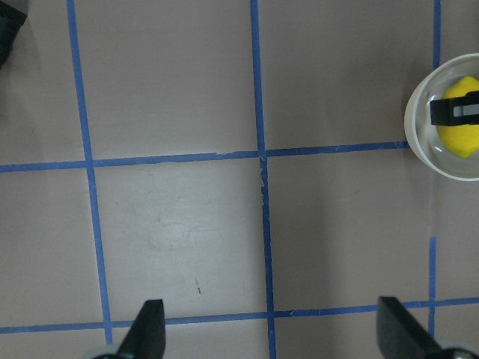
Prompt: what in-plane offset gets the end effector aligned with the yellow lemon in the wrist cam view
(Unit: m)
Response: The horizontal and vertical correction to target the yellow lemon is 0.255 m to the right and 0.077 m up.

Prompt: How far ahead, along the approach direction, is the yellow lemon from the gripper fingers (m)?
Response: Along where the gripper points, the separation between its tips and the yellow lemon is 0.280 m.

